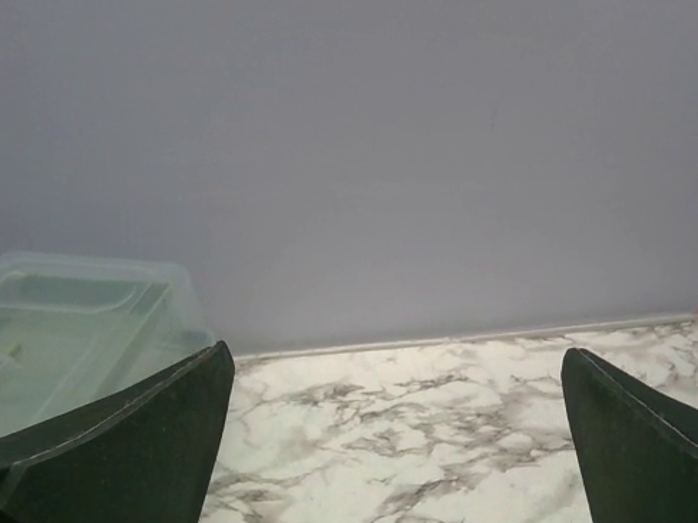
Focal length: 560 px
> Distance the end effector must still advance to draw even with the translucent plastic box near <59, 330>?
I'd say 19.9 centimeters.
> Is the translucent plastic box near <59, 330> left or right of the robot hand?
From what I can see, left.
